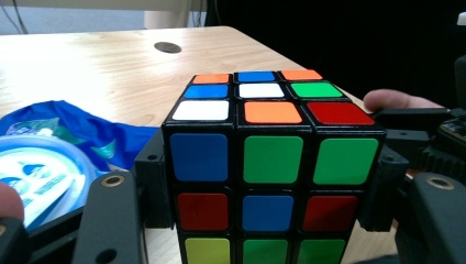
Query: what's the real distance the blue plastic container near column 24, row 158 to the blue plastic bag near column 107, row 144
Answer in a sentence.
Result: It comes to 6.3 centimeters.
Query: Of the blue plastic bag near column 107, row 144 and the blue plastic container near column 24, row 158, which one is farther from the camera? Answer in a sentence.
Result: The blue plastic bag is further away.
